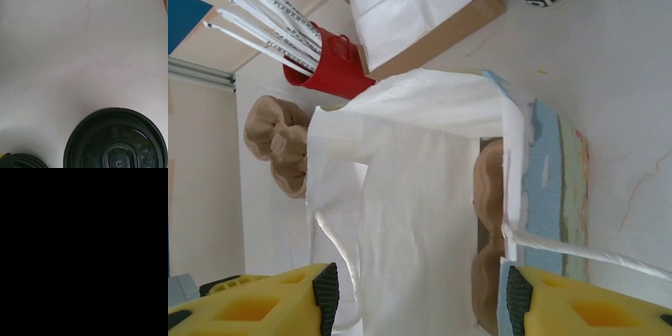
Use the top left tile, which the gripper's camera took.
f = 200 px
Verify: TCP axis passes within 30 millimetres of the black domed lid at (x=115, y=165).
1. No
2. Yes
1
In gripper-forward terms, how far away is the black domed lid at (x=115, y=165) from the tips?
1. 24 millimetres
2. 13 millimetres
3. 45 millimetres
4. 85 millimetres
3
